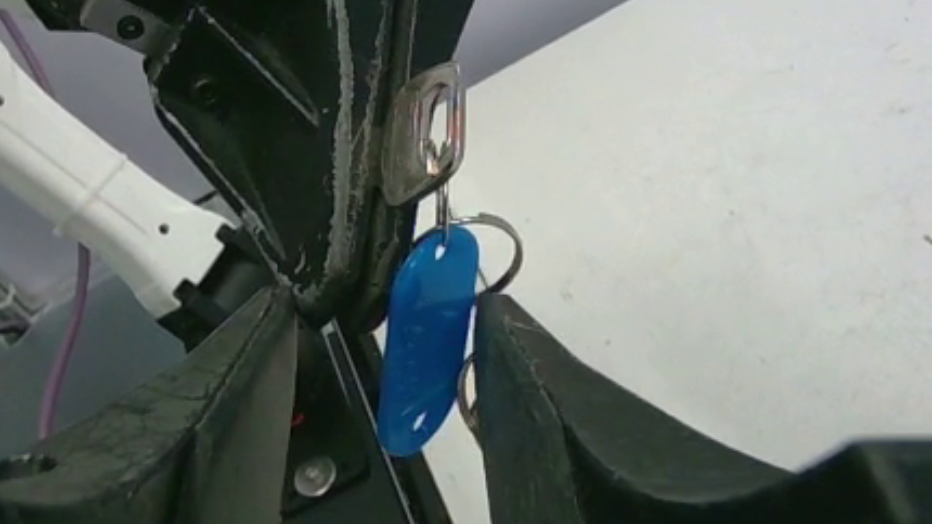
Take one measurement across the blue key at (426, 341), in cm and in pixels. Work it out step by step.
Physical size ≈ 1.3 cm
Edge pixels: (389, 337), (465, 346)
Apparent size = sqrt((465 - 389)^2 + (346 - 337)^2) = 77 px
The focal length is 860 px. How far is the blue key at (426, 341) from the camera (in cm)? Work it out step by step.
Distance = focal length * physical size / apparent size = 860 * 1.3 / 77 = 14.5 cm
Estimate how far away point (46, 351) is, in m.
0.788
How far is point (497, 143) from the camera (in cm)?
75.4
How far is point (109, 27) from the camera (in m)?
0.190
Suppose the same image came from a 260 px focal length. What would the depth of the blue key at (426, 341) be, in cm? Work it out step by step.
Distance = focal length * physical size / apparent size = 260 * 1.3 / 77 = 4.4 cm
